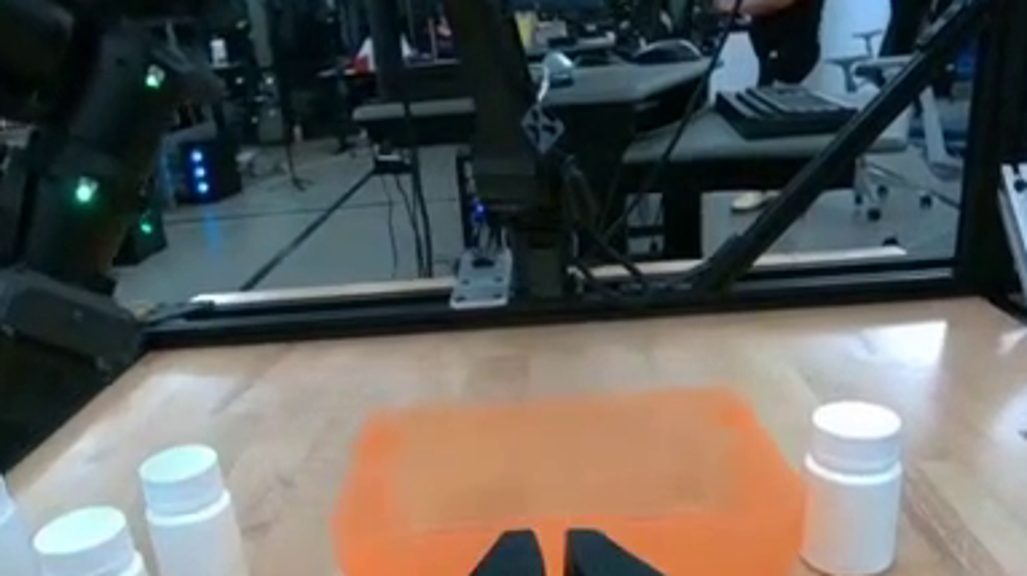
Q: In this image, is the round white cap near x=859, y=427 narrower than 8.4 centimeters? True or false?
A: True.
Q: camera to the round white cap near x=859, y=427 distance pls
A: About 0.369 meters.
